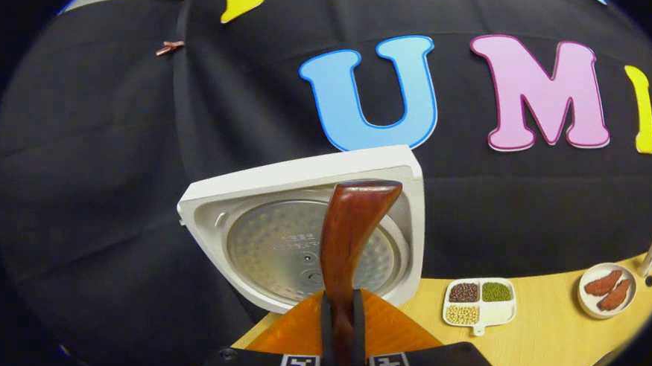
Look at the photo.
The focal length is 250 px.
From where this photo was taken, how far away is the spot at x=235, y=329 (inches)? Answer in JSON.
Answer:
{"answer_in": 30.4}
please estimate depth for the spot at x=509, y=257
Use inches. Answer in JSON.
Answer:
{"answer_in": 18.1}
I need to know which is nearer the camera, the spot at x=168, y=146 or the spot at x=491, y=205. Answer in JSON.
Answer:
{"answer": "spot at x=491, y=205"}
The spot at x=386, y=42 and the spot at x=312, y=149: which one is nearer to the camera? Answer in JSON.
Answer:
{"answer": "spot at x=386, y=42"}
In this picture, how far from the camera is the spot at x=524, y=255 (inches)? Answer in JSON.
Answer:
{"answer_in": 17.2}
